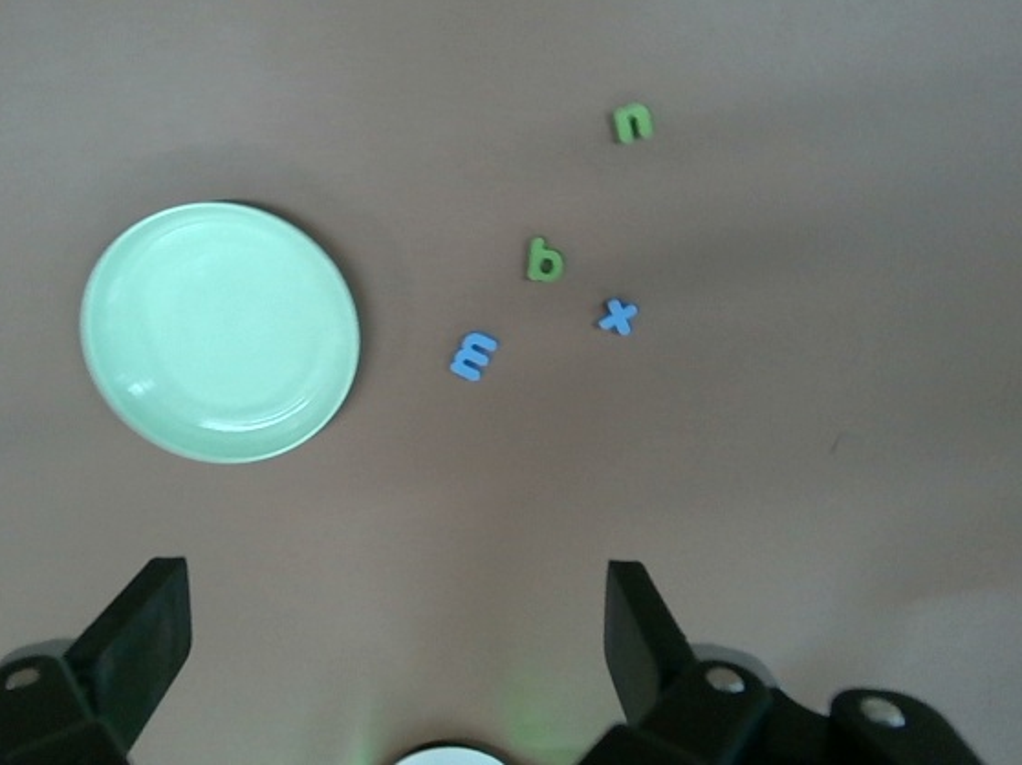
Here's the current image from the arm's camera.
Teleop here, how wide is the green plate at (218,315) so I can set the jaws? (in cm) Reply in plain English. Around 20.0 centimeters, I'd say.
Where along the depth axis is the green plate at (218,315), counting from the camera? (in cm) Reply in plain English. Estimated at 53.4 centimeters.
